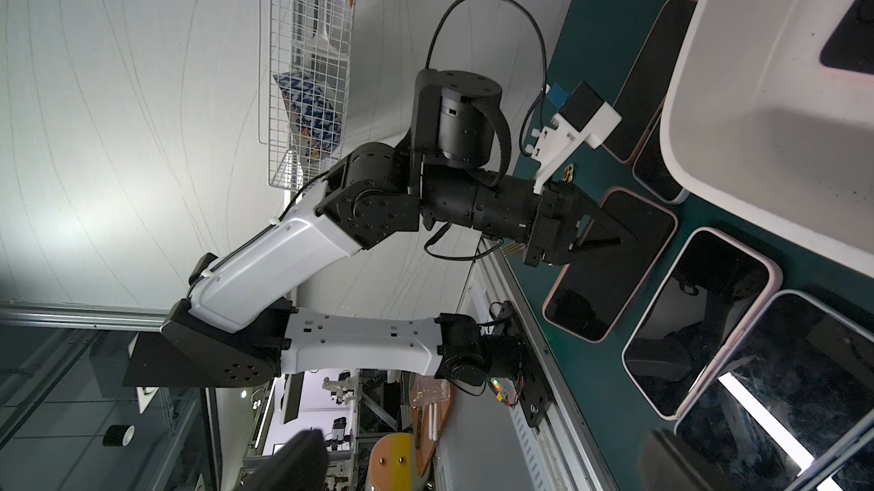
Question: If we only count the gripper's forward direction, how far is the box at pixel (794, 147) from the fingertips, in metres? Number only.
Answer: 0.182

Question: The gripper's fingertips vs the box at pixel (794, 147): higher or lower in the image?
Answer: Lower.

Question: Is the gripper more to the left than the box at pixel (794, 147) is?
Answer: Yes.

